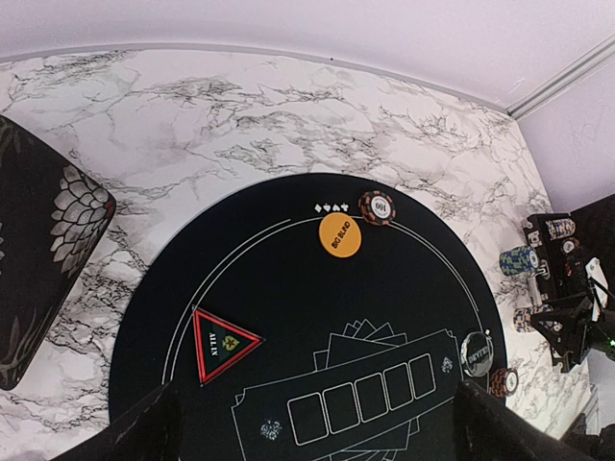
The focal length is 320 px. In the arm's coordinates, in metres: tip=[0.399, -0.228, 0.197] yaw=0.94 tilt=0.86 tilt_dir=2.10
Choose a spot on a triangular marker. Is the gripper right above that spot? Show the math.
Triangular marker: pixel (223, 343)
Where the gripper would land: (224, 367)
Offset right in the image ≈ -0.001 m
Offset up in the image ≈ 0.020 m
Image right, in the arm's axes = (cos(yaw), sin(yaw)) = (cos(0.94), sin(0.94)) = (0.590, 0.808)
Image up, in the arm's axes = (-sin(yaw), cos(yaw)) = (-0.808, 0.590)
Move = offset right × image right + offset up × image up = -0.001 × (0.590, 0.808) + 0.020 × (-0.808, 0.590) = (-0.017, 0.011) m
Goal = tip + move = (0.399, -0.228) + (-0.017, 0.011) = (0.382, -0.217) m
Distance to move = √((-0.017)² + 0.011²) = 0.02025 m
Lined up (within 0.02 m)? 0.02025 ≥ 0.02, so no
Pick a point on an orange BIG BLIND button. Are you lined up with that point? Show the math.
Orange BIG BLIND button: pixel (338, 230)
Where the gripper would land: (224, 367)
Offset right in the image ≈ 0.111 m
Offset up in the image ≈ 0.137 m
Image right, in the arm's axes = (cos(yaw), sin(yaw)) = (cos(0.94), sin(0.94)) = (0.590, 0.808)
Image up, in the arm's axes = (-sin(yaw), cos(yaw)) = (-0.808, 0.590)
Move = offset right × image right + offset up × image up = 0.111 × (0.590, 0.808) + 0.137 × (-0.808, 0.590) = (-0.045, 0.171) m
Goal = tip + move = (0.399, -0.228) + (-0.045, 0.171) = (0.354, -0.057) m
Distance to move = √((-0.045)² + 0.171²) = 0.177 m
Lined up (within 0.02 m)? 0.177 ≥ 0.02, so no
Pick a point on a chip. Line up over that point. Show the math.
Chip: pixel (377, 206)
Where the gripper would land: (224, 367)
Offset right in the image ≈ 0.155 m
Offset up in the image ≈ 0.168 m
Image right, in the arm's axes = (cos(yaw), sin(yaw)) = (cos(0.94), sin(0.94)) = (0.590, 0.808)
Image up, in the arm's axes = (-sin(yaw), cos(yaw)) = (-0.808, 0.590)
Move = offset right × image right + offset up × image up = 0.155 × (0.590, 0.808) + 0.168 × (-0.808, 0.590) = (-0.044, 0.224) m
Goal = tip + move = (0.399, -0.228) + (-0.044, 0.224) = (0.355, -0.004) m
Distance to move = √((-0.044)² + 0.224²) = 0.228 m
Already lined up (within 0.02 m)? 0.228 ≥ 0.02, so no
